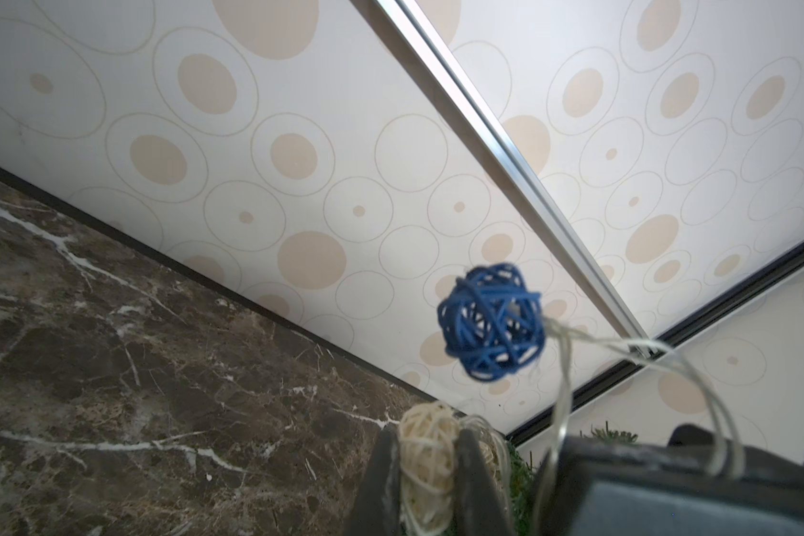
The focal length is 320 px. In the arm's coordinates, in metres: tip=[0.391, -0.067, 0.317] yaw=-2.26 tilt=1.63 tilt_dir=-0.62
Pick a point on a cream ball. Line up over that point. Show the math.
Cream ball: at (423, 478)
Spot straight below the gripper: (424, 445)
Error right in the image ≈ -0.002 m
Error up in the image ≈ -0.011 m
Image right, in the arm's axes = (cos(yaw), sin(yaw)) = (cos(-2.26), sin(-2.26)) = (-0.636, -0.772)
Image up, in the arm's axes = (-sin(yaw), cos(yaw)) = (0.772, -0.636)
Move = error right * image right + error up * image up = -0.002 * (-0.636, -0.772) + (-0.011) * (0.772, -0.636) = (-0.007, 0.009) m
Target = tip + move = (0.391, -0.067) + (-0.007, 0.009) = (0.384, -0.058) m
Distance to move = sqrt((-0.007)^2 + 0.009^2) = 0.011 m
Lined up to begin with (within 0.02 m)? 0.011 < 0.02, so yes
